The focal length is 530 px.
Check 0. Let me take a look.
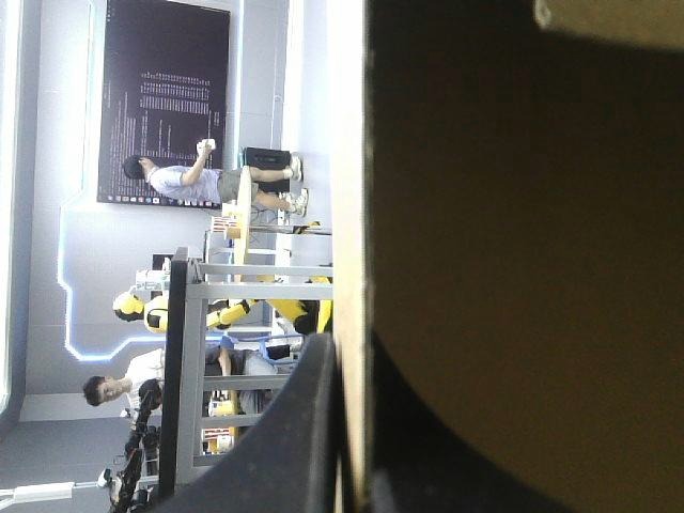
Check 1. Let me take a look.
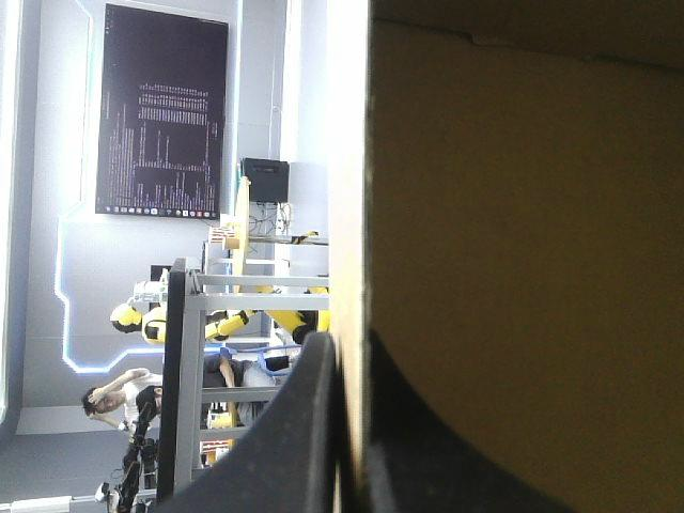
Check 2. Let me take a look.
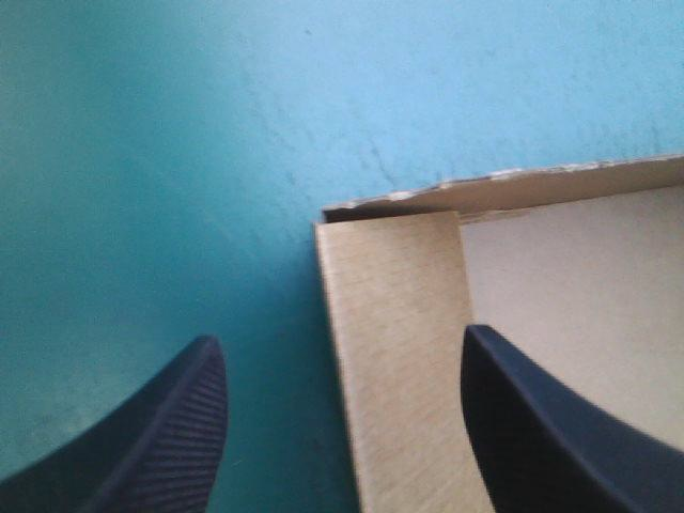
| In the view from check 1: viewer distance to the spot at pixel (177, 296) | 159 cm. |
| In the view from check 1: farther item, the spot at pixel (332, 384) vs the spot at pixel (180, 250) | The spot at pixel (180, 250). |
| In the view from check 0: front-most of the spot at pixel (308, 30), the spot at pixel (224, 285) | The spot at pixel (224, 285). |
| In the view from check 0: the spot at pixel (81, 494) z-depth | 217 cm. |
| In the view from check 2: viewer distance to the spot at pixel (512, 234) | 28 cm. |
